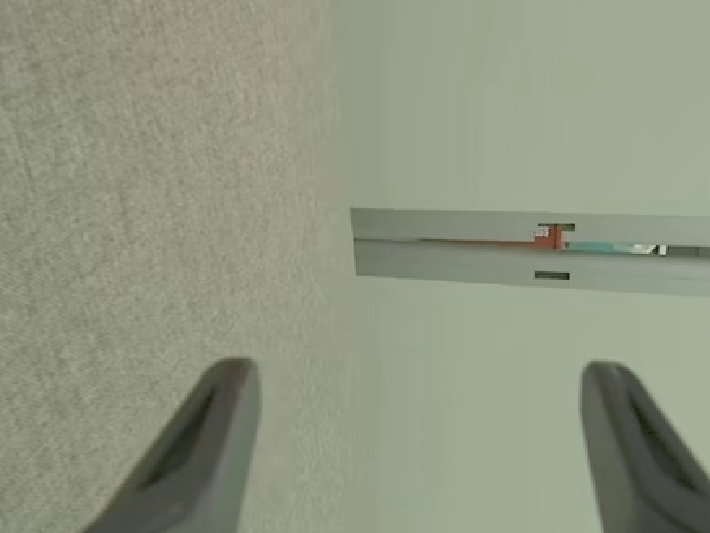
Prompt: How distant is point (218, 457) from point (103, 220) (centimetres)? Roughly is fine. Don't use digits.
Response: Thirteen centimetres

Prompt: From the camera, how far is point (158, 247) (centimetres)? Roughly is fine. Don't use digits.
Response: Twenty-two centimetres

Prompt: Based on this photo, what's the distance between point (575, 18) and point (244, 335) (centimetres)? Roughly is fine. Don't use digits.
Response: Fifty-two centimetres

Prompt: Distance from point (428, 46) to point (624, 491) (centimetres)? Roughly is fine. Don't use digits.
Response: Sixty-seven centimetres

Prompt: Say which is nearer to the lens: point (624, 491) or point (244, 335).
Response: Point (624, 491)

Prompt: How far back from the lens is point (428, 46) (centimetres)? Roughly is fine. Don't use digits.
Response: Seventy-two centimetres

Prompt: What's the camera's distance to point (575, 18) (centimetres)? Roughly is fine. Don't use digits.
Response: Sixty-eight centimetres

